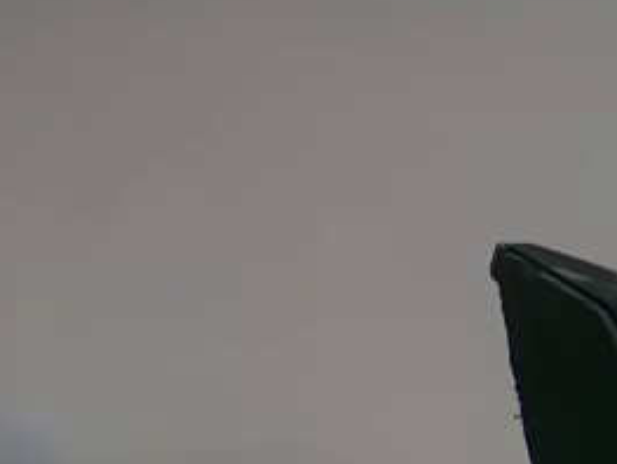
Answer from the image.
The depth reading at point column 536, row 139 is 45.9 cm.
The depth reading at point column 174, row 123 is 47.0 cm.
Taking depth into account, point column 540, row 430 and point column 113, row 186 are 32.0 cm apart.
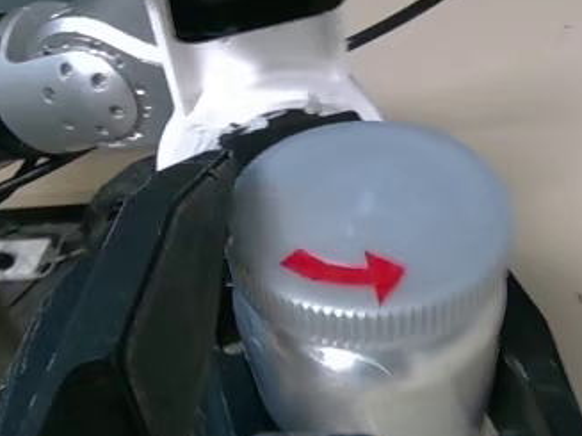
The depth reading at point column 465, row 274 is 11.5 cm.
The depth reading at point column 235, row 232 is 13.1 cm.
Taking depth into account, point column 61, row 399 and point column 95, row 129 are 19.8 cm apart.
